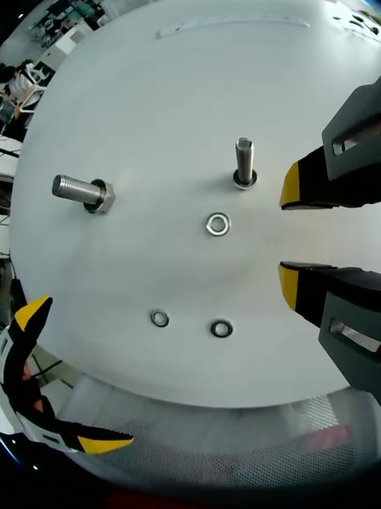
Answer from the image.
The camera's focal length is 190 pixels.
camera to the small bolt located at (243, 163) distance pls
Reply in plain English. It's roughly 101 millimetres from the lens.
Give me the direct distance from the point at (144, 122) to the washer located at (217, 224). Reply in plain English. Roughly 139 millimetres in a straight line.
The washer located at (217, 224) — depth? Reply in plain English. Somewhere near 144 millimetres.
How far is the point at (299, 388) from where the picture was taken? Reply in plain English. About 129 millimetres.
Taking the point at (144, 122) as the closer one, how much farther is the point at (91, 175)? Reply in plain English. 25 millimetres farther.
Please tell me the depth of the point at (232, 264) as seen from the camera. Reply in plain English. That's 143 millimetres.
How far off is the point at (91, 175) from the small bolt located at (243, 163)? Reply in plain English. About 176 millimetres.
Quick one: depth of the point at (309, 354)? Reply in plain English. Roughly 125 millimetres from the viewpoint.
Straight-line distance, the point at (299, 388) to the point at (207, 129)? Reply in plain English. About 273 millimetres.
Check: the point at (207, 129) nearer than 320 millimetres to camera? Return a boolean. True
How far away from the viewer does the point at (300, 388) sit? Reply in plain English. 128 millimetres or so.
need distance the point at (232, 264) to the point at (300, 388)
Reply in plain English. Just about 156 millimetres.
